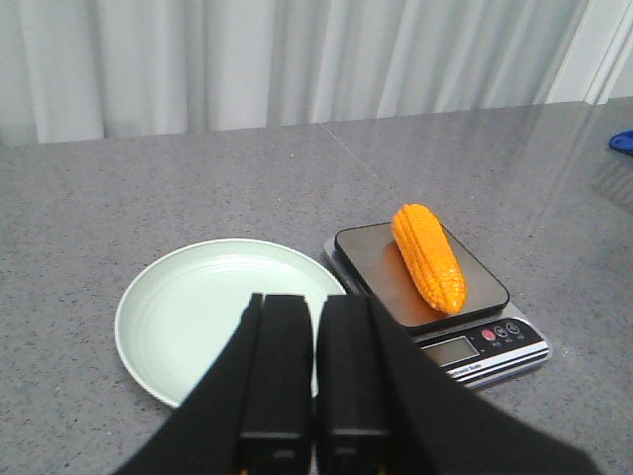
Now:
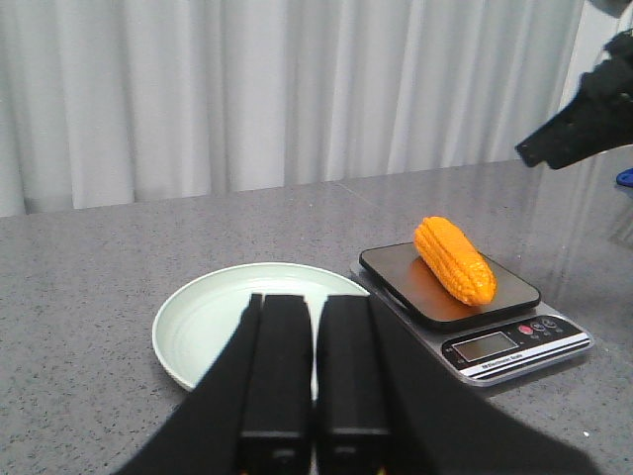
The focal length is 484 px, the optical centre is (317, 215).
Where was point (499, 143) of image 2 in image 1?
[499, 87]
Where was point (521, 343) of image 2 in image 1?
[482, 351]
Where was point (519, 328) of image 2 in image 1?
[483, 332]
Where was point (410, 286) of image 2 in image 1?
[382, 278]
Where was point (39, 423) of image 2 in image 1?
[2, 414]
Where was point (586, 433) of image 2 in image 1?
hidden
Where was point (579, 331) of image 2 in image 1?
[540, 338]
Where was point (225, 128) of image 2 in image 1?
[204, 61]
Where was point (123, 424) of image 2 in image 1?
[85, 419]
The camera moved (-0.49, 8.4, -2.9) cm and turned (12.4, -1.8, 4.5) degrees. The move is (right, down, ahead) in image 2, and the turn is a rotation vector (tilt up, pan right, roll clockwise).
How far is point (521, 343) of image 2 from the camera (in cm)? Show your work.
In image 1: (482, 351)
Lens distortion: small
Without the rotation = (482, 351) rotated by (-12.4, 1.8, -4.5) degrees = (530, 460)
Disparity in y = 460 - 343 = 117 px
Pixels from centre = 460 - 215 = 245 px
Depth = (focal length * move down - pixels from centre * move ahead) / disparity = (484 * 8.4 - 245 * (-2.9)) / 117 = (4065.6 - (-710.5)) / 117 = 4776.1 / 117 = 40.8 cm
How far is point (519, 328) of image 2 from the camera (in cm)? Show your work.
In image 1: (483, 332)
Lens distortion: small
Without the rotation = (483, 332) rotated by (-12.4, 1.8, -4.5) degrees = (528, 437)
Disparity in y = 437 - 328 = 109 px
Pixels from centre = 437 - 215 = 222 px
Depth = (focal length * move down - pixels from centre * move ahead) / disparity = (484 * 8.4 - 222 * (-2.9)) / 109 = (4065.6 - (-643.8)) / 109 = 4709.4 / 109 = 43.2 cm
